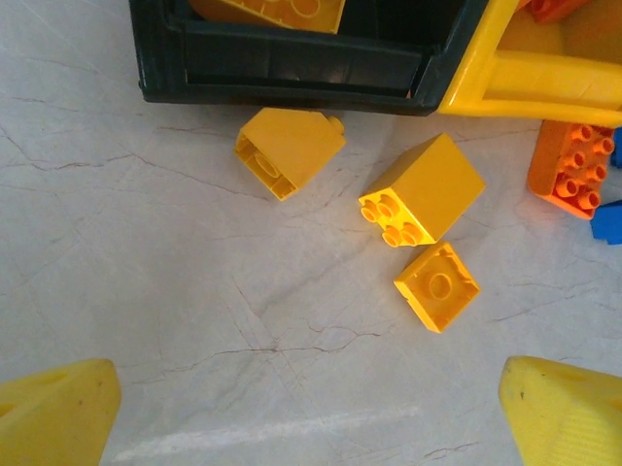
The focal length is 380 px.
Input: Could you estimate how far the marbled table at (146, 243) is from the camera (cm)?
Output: 15.7 cm.
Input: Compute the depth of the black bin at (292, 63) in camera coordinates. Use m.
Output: 0.139 m.
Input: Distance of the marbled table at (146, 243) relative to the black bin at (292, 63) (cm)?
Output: 9.2 cm.
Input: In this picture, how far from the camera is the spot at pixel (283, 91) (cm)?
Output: 14.3 cm.
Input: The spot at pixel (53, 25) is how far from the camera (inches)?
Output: 6.0 in.
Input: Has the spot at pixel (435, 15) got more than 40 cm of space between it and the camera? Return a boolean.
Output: False
